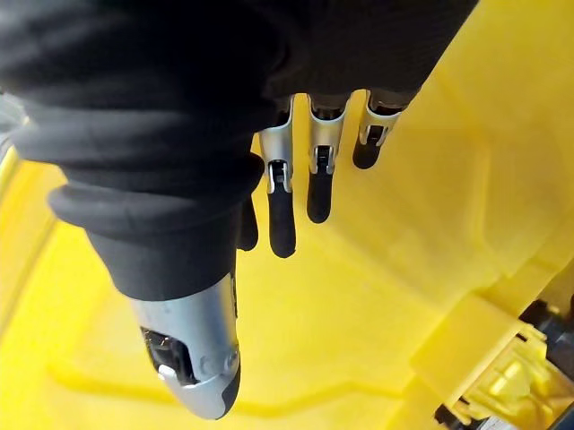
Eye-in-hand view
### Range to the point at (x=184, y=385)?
0.066 meters

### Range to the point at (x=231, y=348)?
0.069 meters

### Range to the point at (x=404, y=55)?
0.061 meters

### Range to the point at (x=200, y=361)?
0.063 meters

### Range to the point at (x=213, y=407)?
0.071 meters

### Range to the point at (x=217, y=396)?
0.069 meters

